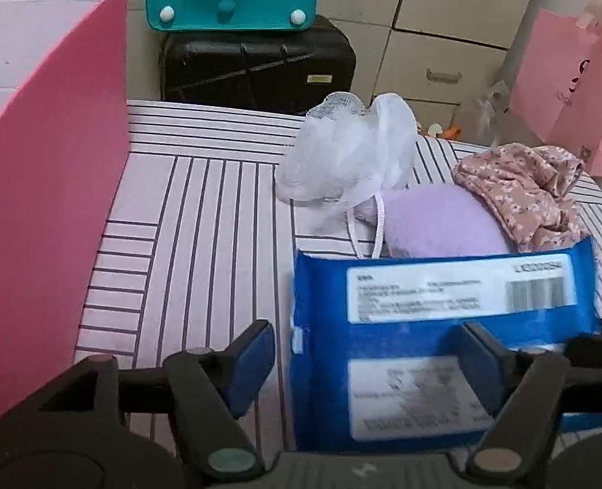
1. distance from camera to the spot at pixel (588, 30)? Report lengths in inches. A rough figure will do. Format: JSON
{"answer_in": 27}
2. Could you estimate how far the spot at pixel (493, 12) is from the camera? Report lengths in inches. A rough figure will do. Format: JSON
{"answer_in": 36}
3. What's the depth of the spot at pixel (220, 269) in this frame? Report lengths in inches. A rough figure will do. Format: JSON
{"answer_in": 8}
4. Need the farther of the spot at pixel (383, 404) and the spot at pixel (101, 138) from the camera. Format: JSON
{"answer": "spot at pixel (101, 138)"}
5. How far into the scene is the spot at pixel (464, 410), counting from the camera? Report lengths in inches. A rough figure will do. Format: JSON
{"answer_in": 6}
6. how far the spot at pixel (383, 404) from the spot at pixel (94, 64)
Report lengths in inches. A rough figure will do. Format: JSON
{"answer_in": 7}
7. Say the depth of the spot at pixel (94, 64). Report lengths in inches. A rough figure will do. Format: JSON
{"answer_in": 6}
